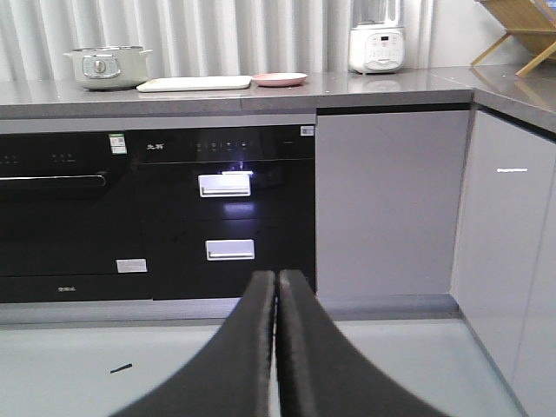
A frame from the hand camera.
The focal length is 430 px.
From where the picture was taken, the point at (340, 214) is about 55.5 in away.
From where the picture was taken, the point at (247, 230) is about 56.8 in away.
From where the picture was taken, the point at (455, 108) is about 50.3 in away.
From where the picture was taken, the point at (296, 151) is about 52.5 in away.
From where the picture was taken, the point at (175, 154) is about 52.6 in away.
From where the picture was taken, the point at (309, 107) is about 50.8 in away.
